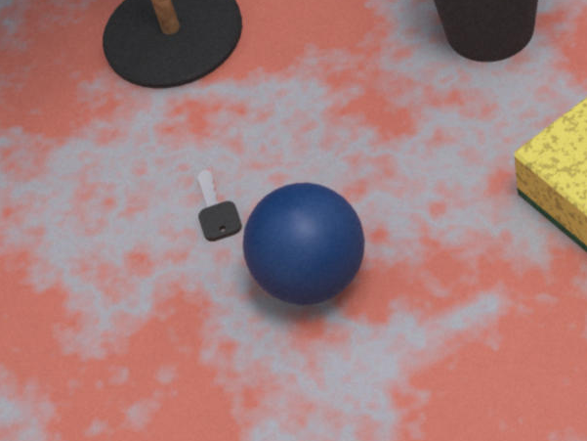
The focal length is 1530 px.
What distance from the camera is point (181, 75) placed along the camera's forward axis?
3.152 feet

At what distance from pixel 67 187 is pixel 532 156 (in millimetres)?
285

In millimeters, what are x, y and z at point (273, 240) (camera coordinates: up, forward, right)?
(-10, 810, -10)

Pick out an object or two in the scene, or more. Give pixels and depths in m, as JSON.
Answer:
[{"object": "ball", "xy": [303, 243], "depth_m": 0.805}, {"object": "key", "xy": [217, 212], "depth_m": 0.899}]

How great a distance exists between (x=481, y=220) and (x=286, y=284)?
12.6 cm

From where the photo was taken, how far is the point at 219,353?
0.847 m

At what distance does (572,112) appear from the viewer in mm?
852

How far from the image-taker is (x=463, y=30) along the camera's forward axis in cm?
91.1

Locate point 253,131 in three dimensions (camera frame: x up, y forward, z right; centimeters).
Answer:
(5.4, 93.5, -2.4)

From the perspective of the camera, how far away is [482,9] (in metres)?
0.886

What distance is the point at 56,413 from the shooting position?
0.843 meters

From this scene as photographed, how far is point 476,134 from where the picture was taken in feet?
2.966

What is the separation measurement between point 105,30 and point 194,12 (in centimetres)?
5.9

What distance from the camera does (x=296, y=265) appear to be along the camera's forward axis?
808 mm

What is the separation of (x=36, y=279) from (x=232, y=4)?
225 mm
